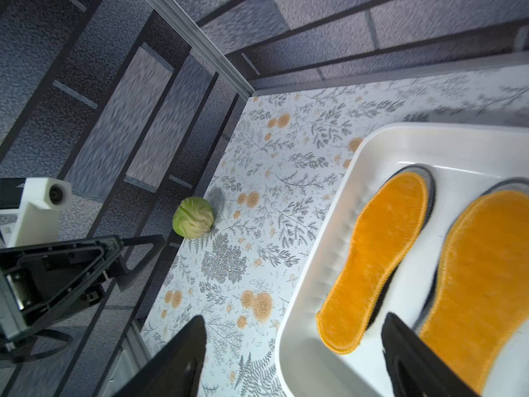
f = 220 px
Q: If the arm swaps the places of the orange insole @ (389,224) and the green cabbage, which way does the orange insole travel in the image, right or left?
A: Left
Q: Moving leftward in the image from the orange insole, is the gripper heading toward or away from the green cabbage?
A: Toward
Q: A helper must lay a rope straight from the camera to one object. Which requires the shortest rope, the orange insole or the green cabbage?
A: The orange insole
